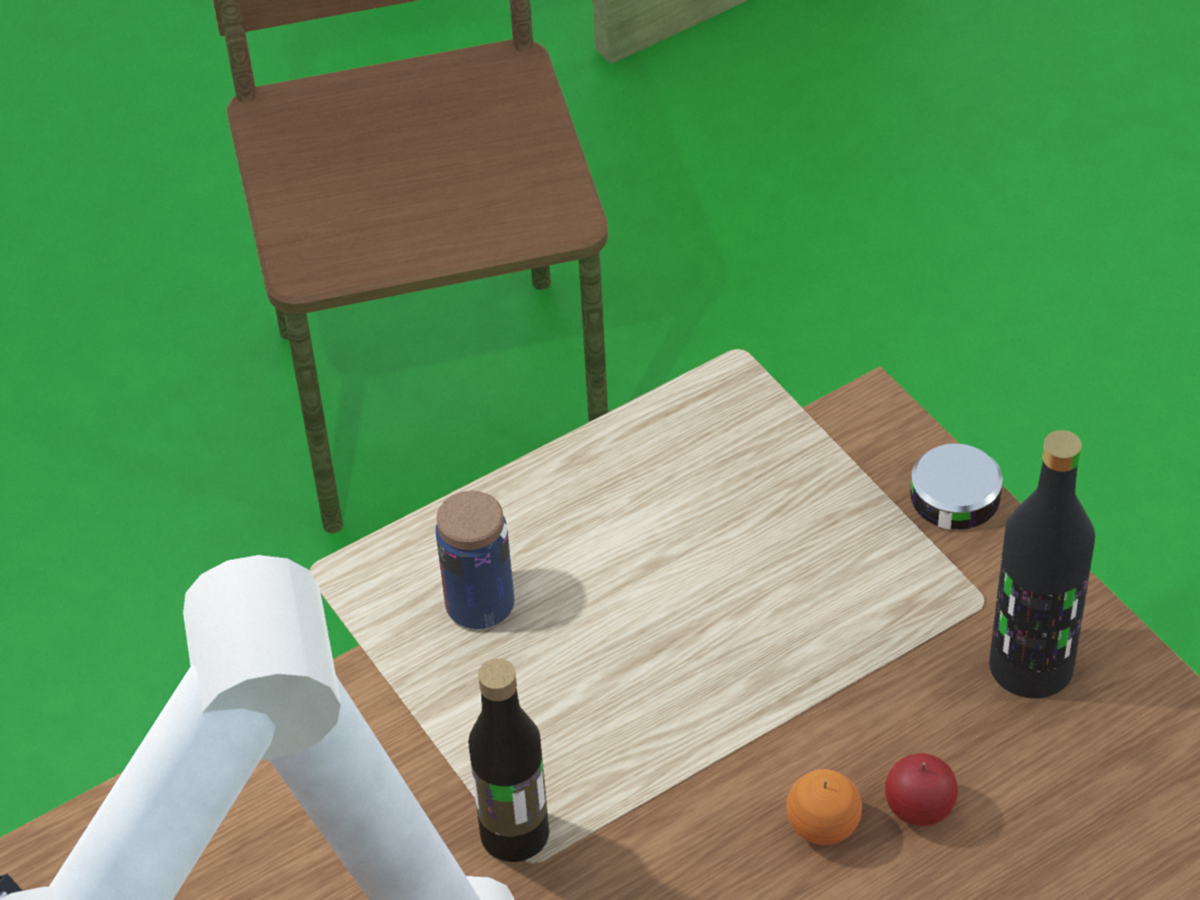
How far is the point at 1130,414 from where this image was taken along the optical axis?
3730 millimetres

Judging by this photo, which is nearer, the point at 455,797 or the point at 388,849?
the point at 388,849

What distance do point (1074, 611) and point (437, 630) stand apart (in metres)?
0.579

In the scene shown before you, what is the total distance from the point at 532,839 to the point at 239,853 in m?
0.257

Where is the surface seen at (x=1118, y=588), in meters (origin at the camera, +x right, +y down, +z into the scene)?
(0.689, 0.184, 3.528)

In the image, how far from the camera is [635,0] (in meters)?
4.196

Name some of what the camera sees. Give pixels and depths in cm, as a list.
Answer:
- jar (474, 560): 235.5 cm

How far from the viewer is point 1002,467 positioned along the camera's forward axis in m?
3.674

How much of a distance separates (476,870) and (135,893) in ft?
2.234

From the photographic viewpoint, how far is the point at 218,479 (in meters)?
3.714

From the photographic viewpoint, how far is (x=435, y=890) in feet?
6.226

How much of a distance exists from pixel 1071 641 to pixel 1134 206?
1.811 meters

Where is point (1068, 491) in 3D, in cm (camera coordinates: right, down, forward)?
(38.6, 3.4, 218.9)

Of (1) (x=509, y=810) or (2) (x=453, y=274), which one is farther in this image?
(2) (x=453, y=274)

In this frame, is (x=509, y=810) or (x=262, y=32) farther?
(x=262, y=32)

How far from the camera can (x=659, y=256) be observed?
3972 mm

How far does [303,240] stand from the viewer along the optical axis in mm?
3362

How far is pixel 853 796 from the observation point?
2.246 m
